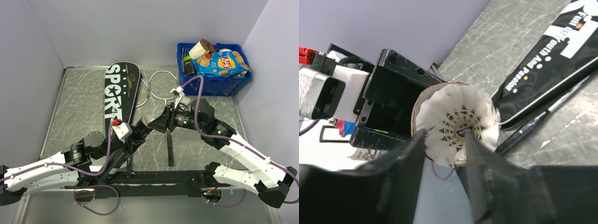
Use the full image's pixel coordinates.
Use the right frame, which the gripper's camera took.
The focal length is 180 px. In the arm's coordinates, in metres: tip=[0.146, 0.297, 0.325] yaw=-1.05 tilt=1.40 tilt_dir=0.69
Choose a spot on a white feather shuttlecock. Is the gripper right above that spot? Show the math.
White feather shuttlecock: at (455, 116)
Spot straight below the gripper: (447, 134)
Gap right in the picture: about 0.007 m
Gap up in the picture: about 0.014 m
Picture right, in the arm's axes = (cos(yaw), sin(yaw)) = (cos(-1.05), sin(-1.05)) = (0.498, -0.867)
Picture up, in the arm's axes = (-sin(yaw), cos(yaw)) = (0.867, 0.498)
Move = gap right * picture right + gap up * picture up = 0.007 * (0.498, -0.867) + 0.014 * (0.867, 0.498) = (0.016, 0.001) m
Goal = tip + move = (0.146, 0.297) + (0.016, 0.001) = (0.162, 0.298) m
Length of the move = sqrt(0.016^2 + 0.001^2) = 0.016 m
Lined up (within 0.02 m)? 0.016 < 0.02, so yes
